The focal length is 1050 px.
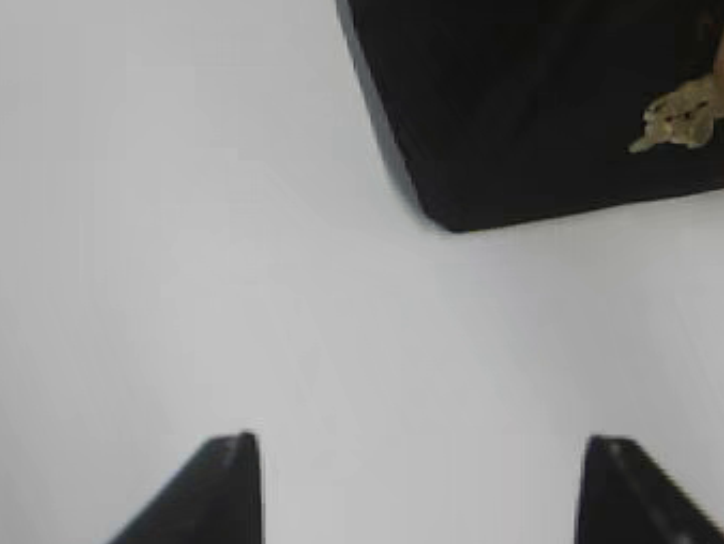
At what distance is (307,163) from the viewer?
29.9 cm

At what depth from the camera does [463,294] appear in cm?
30.3

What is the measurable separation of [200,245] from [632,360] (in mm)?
133

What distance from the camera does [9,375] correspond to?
25.5cm

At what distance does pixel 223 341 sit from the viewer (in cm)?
27.2

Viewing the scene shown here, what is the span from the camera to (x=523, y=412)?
0.296 metres

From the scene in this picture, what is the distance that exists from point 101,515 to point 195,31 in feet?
0.439

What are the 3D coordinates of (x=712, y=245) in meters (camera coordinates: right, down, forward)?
(0.114, -0.009, 0.338)

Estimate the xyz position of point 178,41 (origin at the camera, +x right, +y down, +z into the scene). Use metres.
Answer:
(-0.051, -0.065, 0.295)

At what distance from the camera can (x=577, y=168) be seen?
1.001 feet

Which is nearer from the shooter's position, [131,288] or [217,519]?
[217,519]

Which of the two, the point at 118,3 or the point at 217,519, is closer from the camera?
the point at 217,519

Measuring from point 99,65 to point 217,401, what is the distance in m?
0.096

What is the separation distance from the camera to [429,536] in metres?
0.274

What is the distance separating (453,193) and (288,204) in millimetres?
49

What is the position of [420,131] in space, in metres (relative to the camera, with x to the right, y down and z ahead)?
(0.018, -0.042, 0.314)

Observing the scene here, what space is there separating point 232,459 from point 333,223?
0.190 metres

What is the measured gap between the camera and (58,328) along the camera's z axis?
0.261 meters

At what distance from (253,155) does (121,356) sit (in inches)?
2.67

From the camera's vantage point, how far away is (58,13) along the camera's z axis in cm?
28.6
